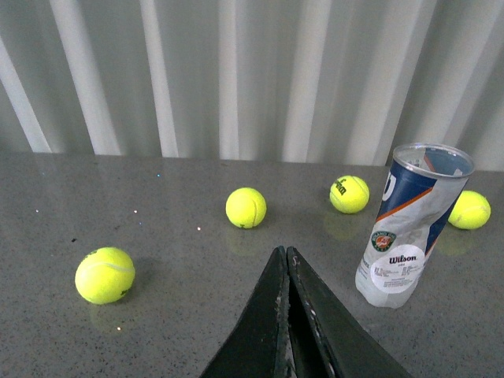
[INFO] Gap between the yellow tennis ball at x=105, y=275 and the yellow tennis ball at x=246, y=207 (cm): 16.7 cm
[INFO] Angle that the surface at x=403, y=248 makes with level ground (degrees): 90 degrees
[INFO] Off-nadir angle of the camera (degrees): 58 degrees
